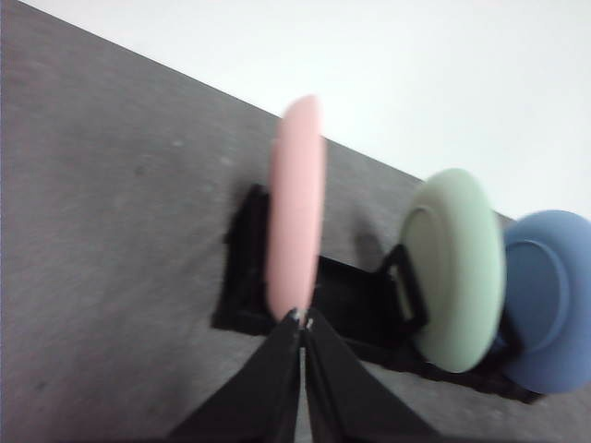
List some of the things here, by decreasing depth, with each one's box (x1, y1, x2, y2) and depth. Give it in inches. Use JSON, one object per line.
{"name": "blue plate", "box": [504, 210, 591, 393], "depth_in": 16.7}
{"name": "green plate", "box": [400, 169, 506, 372], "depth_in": 14.0}

